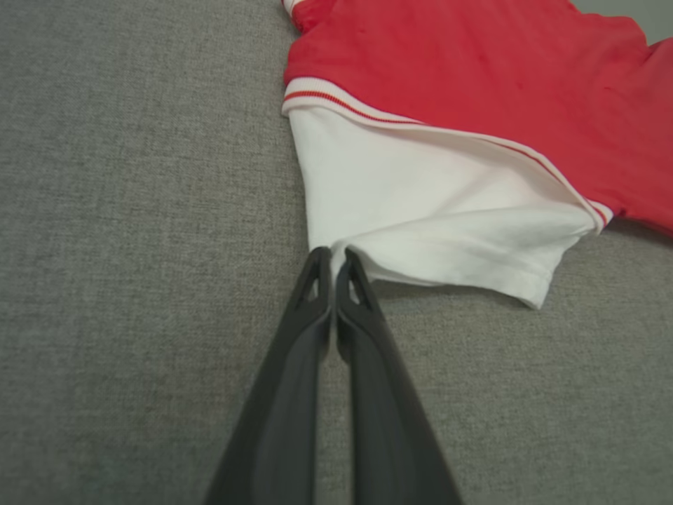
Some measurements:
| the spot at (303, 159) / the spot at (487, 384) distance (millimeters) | 106 |
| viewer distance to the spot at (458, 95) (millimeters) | 177 |
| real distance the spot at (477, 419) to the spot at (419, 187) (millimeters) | 89 |
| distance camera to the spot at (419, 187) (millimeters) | 147 |
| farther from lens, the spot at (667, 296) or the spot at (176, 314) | spot at (667, 296) |
